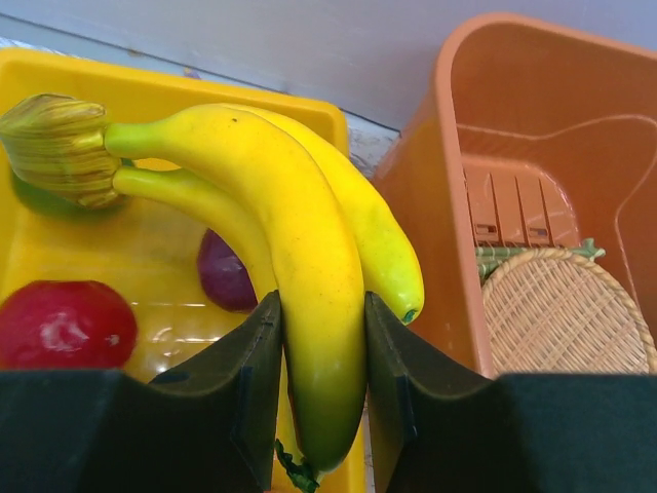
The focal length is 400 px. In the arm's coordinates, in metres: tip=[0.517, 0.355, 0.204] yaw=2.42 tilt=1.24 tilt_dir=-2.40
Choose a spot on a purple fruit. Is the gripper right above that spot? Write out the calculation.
Purple fruit: at (227, 285)
Spot straight below the gripper: (325, 302)
Error right in the picture ~ -0.031 m
Error up in the picture ~ 0.038 m
Picture right, in the arm's axes = (cos(yaw), sin(yaw)) = (cos(2.42), sin(2.42)) = (-0.751, 0.661)
Picture up, in the arm's axes = (-sin(yaw), cos(yaw)) = (-0.661, -0.751)
Move = error right * picture right + error up * picture up = -0.031 * (-0.751, 0.661) + 0.038 * (-0.661, -0.751) = (-0.002, -0.049) m
Target = tip + move = (0.517, 0.355) + (-0.002, -0.049) = (0.515, 0.306) m
Length of the move = sqrt((-0.002)**2 + (-0.049)**2) = 0.049 m
Lined up (within 0.02 m)? 0.049 >= 0.02, so no
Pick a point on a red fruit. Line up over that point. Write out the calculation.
Red fruit: at (58, 324)
Spot straight below the gripper: (325, 302)
Error right in the picture ~ -0.117 m
Error up in the picture ~ 0.003 m
Picture right, in the arm's axes = (cos(yaw), sin(yaw)) = (cos(2.42), sin(2.42)) = (-0.751, 0.661)
Picture up, in the arm's axes = (-sin(yaw), cos(yaw)) = (-0.661, -0.751)
Move = error right * picture right + error up * picture up = -0.117 * (-0.751, 0.661) + 0.003 * (-0.661, -0.751) = (0.086, -0.080) m
Target = tip + move = (0.517, 0.355) + (0.086, -0.080) = (0.603, 0.275) m
Length of the move = sqrt(0.086**2 + (-0.080)**2) = 0.117 m
Lined up before moving (within 0.02 m)? 0.117 >= 0.02, so no
